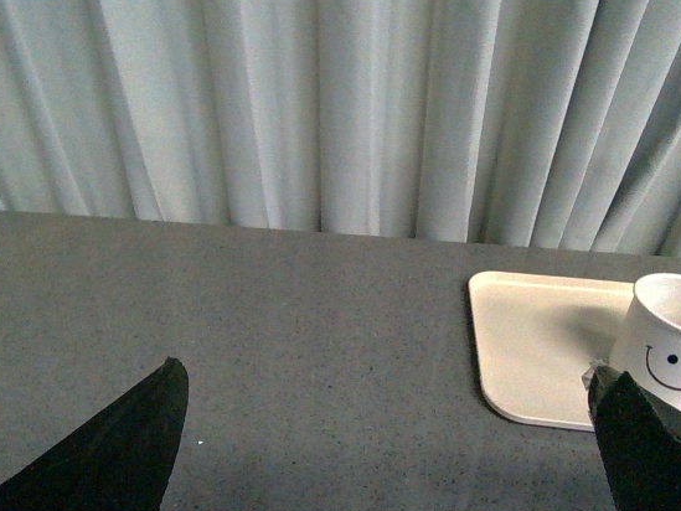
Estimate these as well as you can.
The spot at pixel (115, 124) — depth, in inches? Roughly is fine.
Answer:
Looks like 25 in.
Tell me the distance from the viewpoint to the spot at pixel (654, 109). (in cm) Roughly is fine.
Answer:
Approximately 56 cm.
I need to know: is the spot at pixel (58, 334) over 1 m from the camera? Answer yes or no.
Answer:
No.
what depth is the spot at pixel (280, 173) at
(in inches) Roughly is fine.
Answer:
I'd estimate 27 in.
